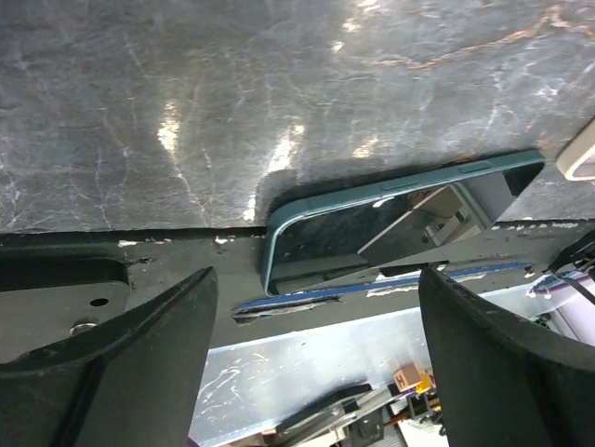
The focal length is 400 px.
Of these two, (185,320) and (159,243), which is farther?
(159,243)

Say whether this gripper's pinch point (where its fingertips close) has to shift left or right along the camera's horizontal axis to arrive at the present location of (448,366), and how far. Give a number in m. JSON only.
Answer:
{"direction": "right", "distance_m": 0.035}

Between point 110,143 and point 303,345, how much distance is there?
0.249 metres

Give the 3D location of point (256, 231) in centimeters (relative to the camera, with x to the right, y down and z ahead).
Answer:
(-1.7, 0.3, 17.0)

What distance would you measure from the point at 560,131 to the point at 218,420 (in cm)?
43.1

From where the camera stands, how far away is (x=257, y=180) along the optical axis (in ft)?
0.467

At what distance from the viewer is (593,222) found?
349 mm

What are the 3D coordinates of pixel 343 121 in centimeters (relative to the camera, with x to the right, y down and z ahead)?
(1.5, -3.4, 13.2)

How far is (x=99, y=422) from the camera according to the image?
0.071m

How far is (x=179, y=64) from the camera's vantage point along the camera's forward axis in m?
0.098

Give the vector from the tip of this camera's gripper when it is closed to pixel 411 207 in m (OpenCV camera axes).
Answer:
(0.045, -0.027, 0.033)

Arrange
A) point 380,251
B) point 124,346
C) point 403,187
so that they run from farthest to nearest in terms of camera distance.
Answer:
1. point 380,251
2. point 403,187
3. point 124,346

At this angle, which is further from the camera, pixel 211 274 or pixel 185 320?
pixel 211 274

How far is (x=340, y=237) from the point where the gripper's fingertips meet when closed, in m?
0.037

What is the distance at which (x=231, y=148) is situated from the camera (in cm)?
12.6

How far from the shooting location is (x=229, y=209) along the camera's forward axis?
0.495ft

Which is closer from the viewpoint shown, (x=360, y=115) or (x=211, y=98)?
(x=211, y=98)

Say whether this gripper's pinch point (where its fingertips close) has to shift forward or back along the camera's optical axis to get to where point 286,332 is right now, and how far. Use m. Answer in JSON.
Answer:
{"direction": "forward", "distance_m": 0.129}

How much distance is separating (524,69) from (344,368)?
39.9cm

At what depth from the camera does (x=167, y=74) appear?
0.324ft

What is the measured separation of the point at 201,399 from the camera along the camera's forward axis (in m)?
0.349

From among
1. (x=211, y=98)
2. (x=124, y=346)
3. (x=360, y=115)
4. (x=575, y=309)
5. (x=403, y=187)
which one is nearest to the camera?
(x=124, y=346)

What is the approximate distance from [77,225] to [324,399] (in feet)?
1.803

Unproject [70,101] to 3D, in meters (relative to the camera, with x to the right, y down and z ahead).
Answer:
(-0.053, -0.029, 0.096)

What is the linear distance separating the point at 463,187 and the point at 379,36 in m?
0.099

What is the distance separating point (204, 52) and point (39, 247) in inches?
3.36

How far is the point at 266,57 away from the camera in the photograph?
0.103 m
